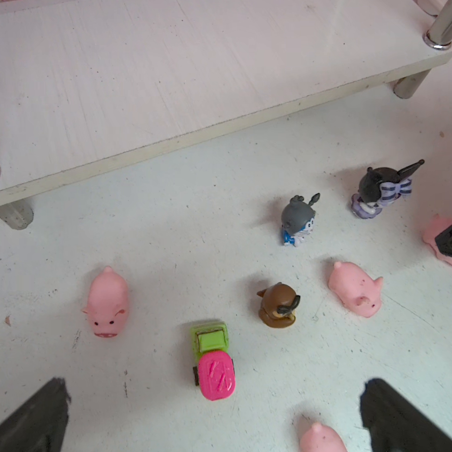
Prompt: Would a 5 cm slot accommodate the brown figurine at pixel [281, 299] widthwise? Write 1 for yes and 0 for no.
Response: 1

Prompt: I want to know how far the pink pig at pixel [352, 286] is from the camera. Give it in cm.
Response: 25.9 cm

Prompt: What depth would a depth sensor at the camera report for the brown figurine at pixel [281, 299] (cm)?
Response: 23.1 cm

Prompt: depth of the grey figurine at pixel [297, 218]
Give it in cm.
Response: 26.4 cm

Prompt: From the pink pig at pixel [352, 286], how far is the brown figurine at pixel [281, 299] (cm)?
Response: 7.1 cm

